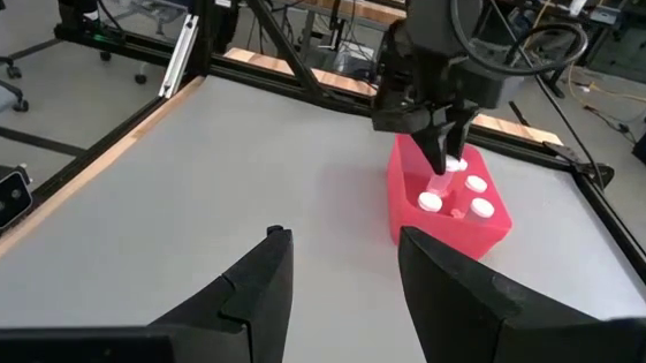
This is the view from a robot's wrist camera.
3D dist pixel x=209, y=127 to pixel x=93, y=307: 31.5 cm
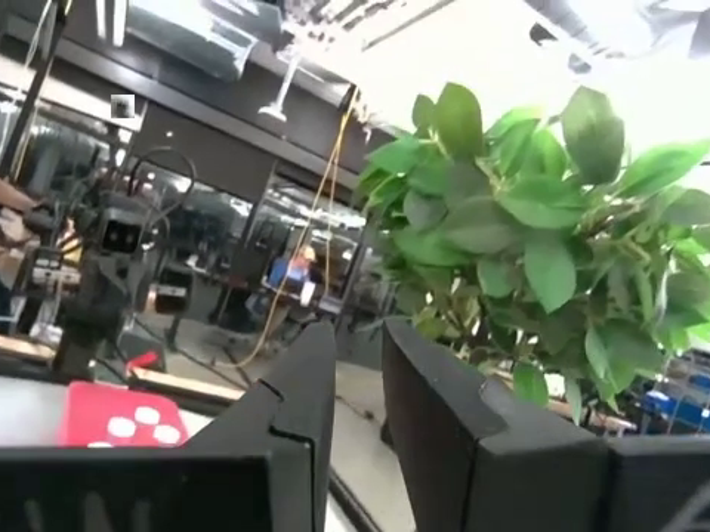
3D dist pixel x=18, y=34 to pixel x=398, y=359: 451.7 cm
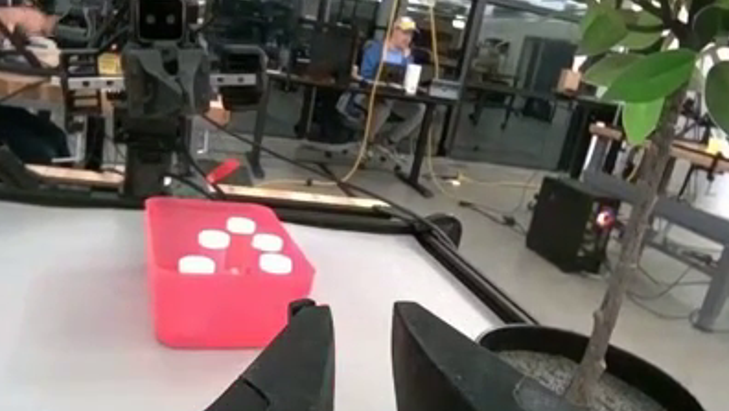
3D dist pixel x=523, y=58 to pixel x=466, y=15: 60.3 cm
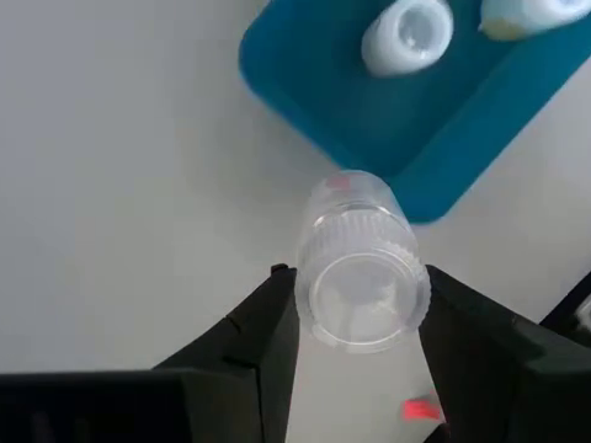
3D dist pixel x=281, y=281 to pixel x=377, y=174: 17.5 cm
